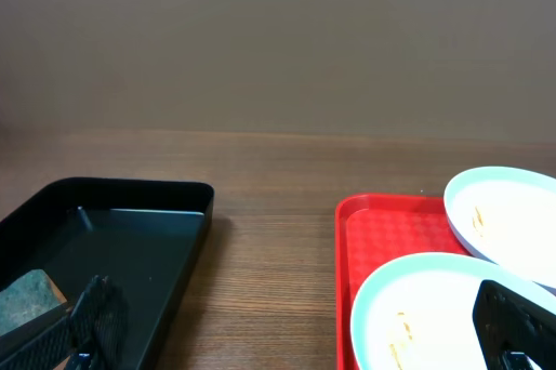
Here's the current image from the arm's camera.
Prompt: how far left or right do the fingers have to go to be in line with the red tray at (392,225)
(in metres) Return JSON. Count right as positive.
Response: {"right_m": 0.104}

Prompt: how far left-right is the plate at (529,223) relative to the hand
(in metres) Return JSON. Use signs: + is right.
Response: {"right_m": 0.262}

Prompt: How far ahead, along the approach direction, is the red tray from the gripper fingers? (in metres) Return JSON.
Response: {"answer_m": 0.262}

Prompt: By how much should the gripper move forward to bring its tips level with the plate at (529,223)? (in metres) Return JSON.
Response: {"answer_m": 0.264}

